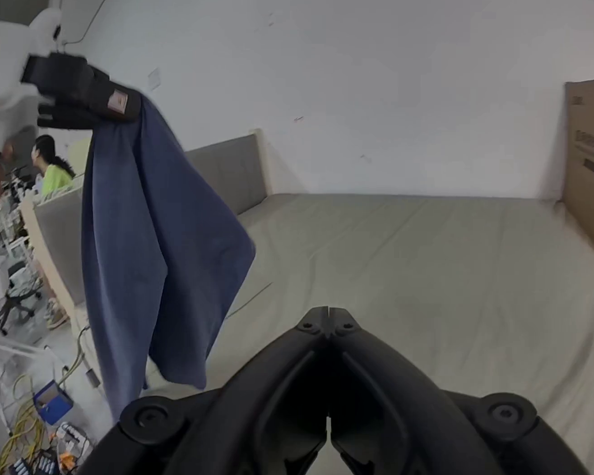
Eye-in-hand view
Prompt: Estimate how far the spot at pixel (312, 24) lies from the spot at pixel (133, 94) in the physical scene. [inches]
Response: About 45.8 inches apart.

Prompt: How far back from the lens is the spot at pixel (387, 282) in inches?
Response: Close to 22.7 inches.

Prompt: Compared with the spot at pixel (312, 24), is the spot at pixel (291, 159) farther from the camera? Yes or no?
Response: Yes

